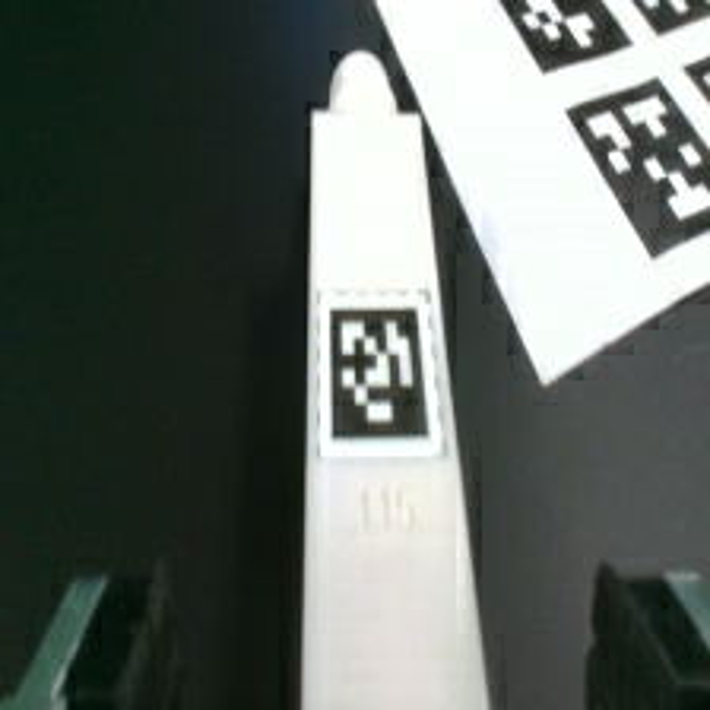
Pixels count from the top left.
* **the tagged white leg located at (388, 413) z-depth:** 10.4 cm
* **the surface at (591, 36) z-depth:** 21.9 cm
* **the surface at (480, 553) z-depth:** 12.7 cm
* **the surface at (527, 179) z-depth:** 18.1 cm
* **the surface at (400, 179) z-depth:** 13.4 cm
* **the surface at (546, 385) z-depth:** 14.8 cm
